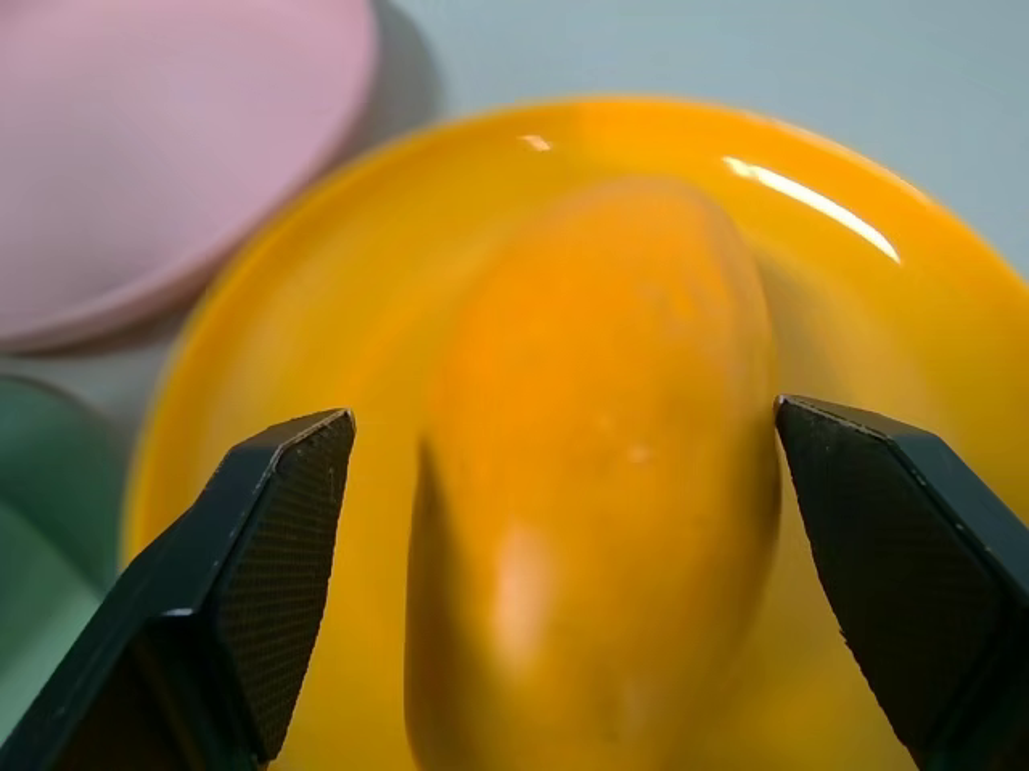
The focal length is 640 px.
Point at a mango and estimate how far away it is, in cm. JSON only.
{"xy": [595, 522], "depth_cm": 8.2}
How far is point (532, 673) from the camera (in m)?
0.077
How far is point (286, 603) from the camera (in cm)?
7.2
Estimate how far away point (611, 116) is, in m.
0.182
